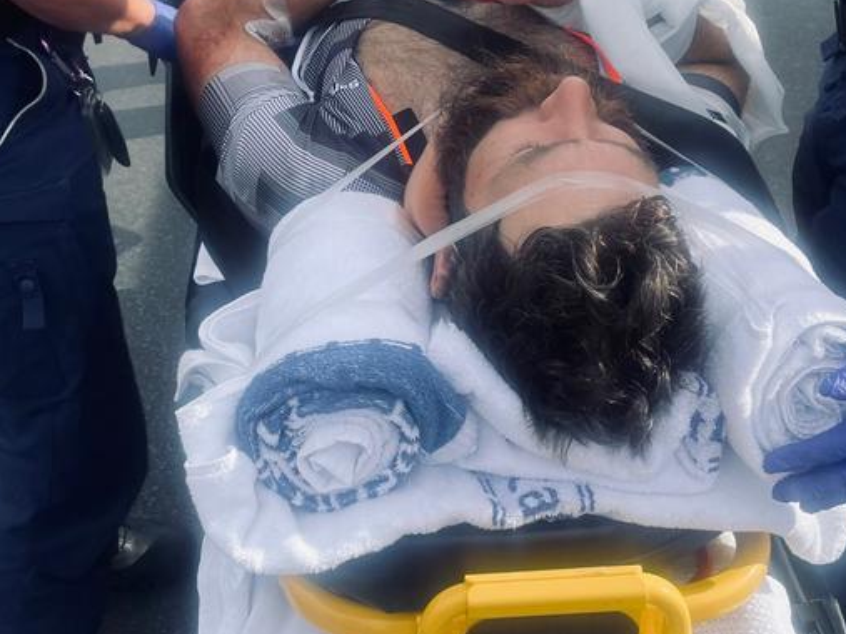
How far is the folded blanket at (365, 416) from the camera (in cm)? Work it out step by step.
Edges: (234, 421), (465, 421)
Actual size ≈ 20.3 cm
Size in the image = 465 − 234 = 231 px
Focal length ≈ 1170 px
Depth = focal length × actual size / size in the image = 1170 × 20.3 / 231 = 102.8 cm
